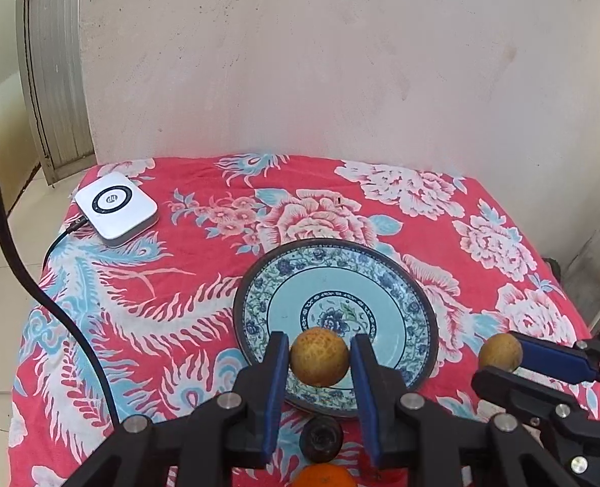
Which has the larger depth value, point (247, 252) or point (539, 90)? point (539, 90)
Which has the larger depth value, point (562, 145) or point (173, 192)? point (562, 145)
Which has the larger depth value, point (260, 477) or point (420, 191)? point (420, 191)
